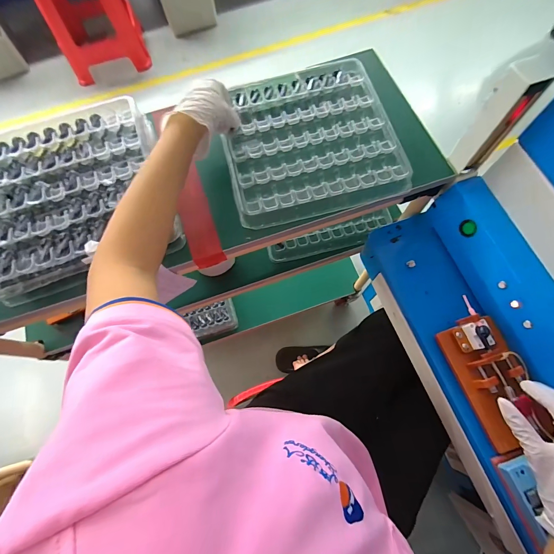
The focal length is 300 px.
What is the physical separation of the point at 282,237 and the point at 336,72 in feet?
0.980

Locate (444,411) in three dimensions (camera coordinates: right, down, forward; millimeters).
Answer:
(267, 214, 477)

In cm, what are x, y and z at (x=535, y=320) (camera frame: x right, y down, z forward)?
(34.7, 5.8, 40.2)

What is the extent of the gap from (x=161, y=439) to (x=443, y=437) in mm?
544

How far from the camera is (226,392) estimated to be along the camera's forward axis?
1.042 metres

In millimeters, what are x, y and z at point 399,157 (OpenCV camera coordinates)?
(182, -179, 447)

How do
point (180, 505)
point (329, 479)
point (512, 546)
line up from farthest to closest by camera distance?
point (512, 546), point (329, 479), point (180, 505)

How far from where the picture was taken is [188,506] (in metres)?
0.126

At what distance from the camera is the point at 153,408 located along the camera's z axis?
0.526 feet

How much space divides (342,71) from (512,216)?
0.353 meters

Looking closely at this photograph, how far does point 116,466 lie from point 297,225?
371 mm

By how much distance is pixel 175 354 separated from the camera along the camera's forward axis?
21.2 centimetres

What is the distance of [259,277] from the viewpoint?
641 millimetres

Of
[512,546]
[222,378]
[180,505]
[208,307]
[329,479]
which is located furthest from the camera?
[222,378]

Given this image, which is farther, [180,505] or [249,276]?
[249,276]

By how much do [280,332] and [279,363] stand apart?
14.4 cm

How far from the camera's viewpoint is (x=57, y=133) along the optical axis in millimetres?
454

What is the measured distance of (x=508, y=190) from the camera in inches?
16.88

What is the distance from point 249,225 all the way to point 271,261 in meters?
0.191

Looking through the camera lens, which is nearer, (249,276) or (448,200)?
(448,200)

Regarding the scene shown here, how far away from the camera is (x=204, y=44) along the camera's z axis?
5.769 ft

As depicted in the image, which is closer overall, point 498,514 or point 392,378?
point 498,514

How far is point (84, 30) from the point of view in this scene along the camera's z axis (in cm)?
153.8
